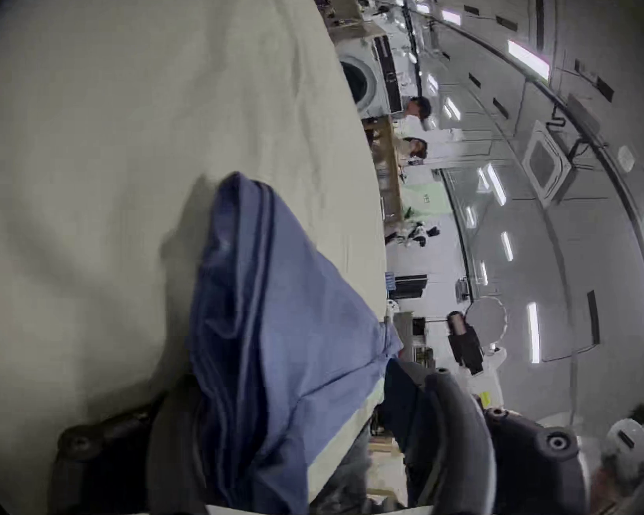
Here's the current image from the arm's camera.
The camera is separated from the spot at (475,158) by 227.4 in.
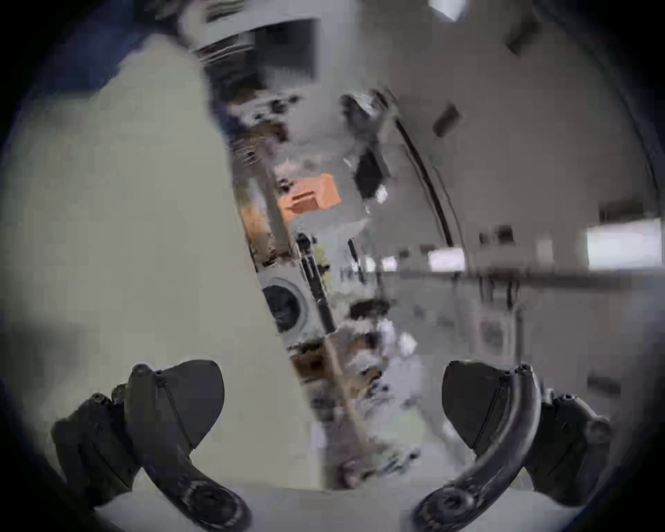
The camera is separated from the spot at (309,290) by 52.7 in.
